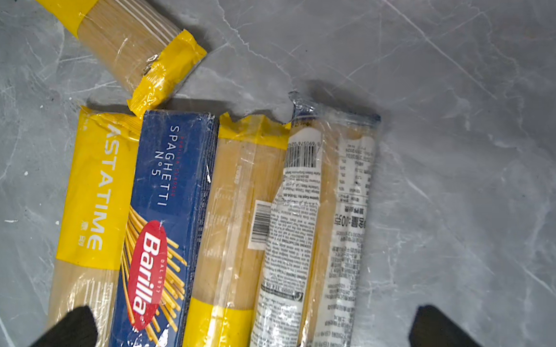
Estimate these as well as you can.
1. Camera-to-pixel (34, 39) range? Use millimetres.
359
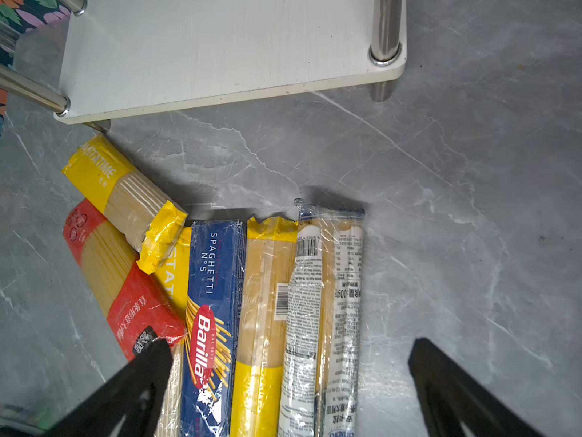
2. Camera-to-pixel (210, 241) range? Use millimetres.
304
